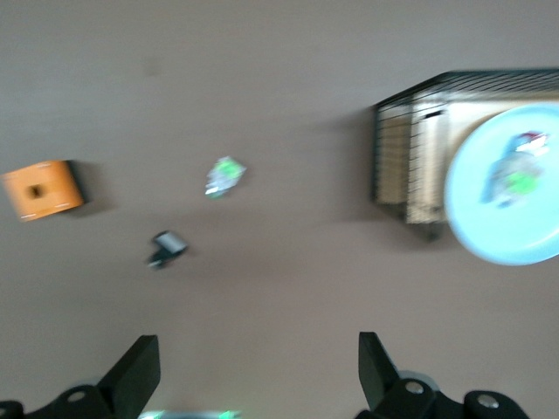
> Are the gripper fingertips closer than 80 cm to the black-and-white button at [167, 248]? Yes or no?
yes
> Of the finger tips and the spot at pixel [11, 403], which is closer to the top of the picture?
the finger tips
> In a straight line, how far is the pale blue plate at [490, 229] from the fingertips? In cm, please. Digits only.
36.8
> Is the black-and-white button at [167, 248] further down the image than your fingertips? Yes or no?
no
